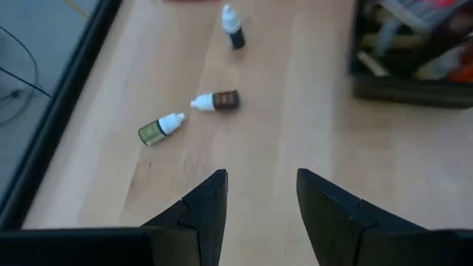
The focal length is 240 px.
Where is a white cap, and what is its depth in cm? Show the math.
Position in the image: (170, 122)
Edge pixels: (161, 127), (184, 116)
Size in pixels = √((184 - 161)² + (127 - 116)²) = 25 px
Actual size ≈ 2.5 cm
Depth = focal length · actual size / size in pixels = 240 · 2.5 / 25 = 24.0 cm
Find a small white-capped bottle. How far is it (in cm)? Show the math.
Position in the image: (155, 131)
Edge pixels: (141, 139), (185, 117)
Size in pixels = √((185 - 141)² + (139 - 117)²) = 49 px
Actual size ≈ 4.8 cm
Depth = focal length · actual size / size in pixels = 240 · 4.8 / 49 = 23.5 cm
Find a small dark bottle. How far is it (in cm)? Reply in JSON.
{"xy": [230, 19], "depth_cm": 23.5}
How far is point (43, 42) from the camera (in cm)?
177.0
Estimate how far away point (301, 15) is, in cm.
26.6
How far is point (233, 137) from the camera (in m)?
0.23
